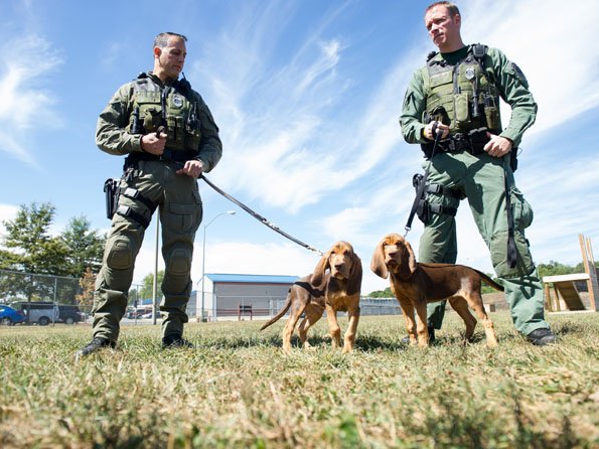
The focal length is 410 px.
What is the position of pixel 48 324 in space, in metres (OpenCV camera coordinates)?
(-12.14, 4.85, 19.57)

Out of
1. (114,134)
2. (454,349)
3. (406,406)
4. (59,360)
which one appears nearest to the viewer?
(406,406)

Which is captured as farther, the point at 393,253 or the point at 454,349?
the point at 393,253

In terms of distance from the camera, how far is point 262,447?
1.25 meters

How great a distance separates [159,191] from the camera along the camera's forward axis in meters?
4.09

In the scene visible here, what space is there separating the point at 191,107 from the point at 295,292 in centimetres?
234

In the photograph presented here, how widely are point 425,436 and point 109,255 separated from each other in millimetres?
3354

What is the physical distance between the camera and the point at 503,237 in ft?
12.7

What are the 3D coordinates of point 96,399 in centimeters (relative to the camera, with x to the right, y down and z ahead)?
(-85, 73, 170)

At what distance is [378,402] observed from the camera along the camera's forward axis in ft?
5.60

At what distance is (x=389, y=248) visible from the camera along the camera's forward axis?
410 cm

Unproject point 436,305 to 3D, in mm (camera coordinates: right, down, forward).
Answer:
(1566, 929, 4757)

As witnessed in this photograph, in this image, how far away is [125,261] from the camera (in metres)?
3.85

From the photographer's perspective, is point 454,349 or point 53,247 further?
point 53,247

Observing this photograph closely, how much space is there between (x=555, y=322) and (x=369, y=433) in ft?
21.3

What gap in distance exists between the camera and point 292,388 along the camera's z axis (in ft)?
6.99

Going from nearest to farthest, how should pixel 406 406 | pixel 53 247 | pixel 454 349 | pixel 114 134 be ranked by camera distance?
pixel 406 406
pixel 454 349
pixel 114 134
pixel 53 247

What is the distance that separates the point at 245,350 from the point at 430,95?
323 centimetres

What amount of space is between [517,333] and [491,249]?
1.32 meters

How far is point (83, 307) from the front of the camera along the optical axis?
22416 mm

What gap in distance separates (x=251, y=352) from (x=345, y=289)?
1.11 meters

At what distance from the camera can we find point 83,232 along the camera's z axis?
155 feet

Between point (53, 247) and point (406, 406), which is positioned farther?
point (53, 247)
